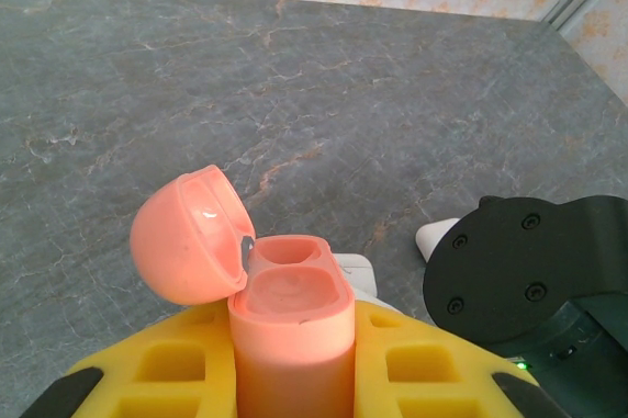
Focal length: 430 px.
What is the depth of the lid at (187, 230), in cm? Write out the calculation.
Physical span ~ 1.9 cm
Opposite edges: (165, 186), (221, 298)
Span in the image = sqrt((221 - 165)**2 + (298 - 186)**2) = 125 px
Distance from the camera = focal length * physical span / span in the image = 430 * 1.9 / 125 = 6.5 cm
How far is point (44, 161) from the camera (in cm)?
33.4
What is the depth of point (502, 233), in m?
0.150
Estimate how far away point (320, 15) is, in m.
0.571
